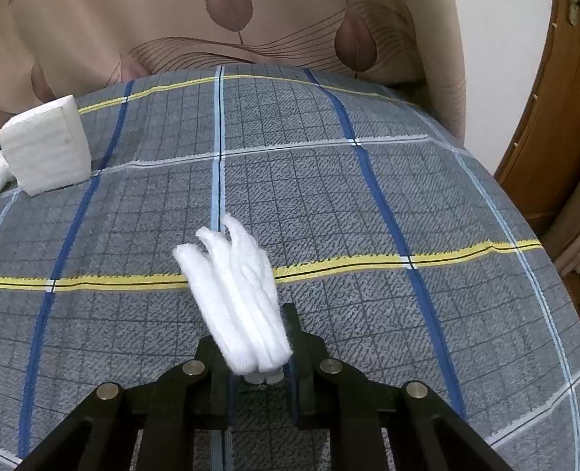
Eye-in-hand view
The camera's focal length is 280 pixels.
(1) Estimate the camera's range to the white foam block @ column 44, row 149.
Solution: About 14.5cm
(2) Would you say the white folded cloth @ column 236, row 291 or the spot at column 50, row 126 is farther from the camera?
Solution: The spot at column 50, row 126
(3) Compute the norm of the vector from the white foam block @ column 44, row 149 to the spot at column 469, row 279.
Solution: About 29.9cm
(4) I'm wondering how far the white folded cloth @ column 236, row 291 is from the spot at column 50, row 126.
Solution: About 18.4cm
